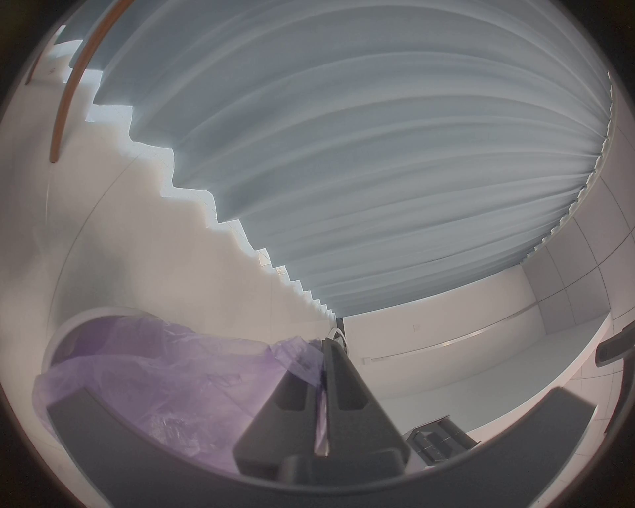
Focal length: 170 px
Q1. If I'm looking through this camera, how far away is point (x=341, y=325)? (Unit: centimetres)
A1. Approx. 195.7 cm.

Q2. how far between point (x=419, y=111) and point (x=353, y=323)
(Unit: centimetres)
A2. Approx. 197.8 cm.

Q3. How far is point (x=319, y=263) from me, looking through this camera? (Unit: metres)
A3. Approx. 0.933 m.

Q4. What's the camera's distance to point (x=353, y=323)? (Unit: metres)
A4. Approx. 1.906 m.

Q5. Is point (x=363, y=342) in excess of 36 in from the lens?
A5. Yes.

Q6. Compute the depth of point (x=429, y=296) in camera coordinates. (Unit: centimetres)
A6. Approx. 160.4 cm.

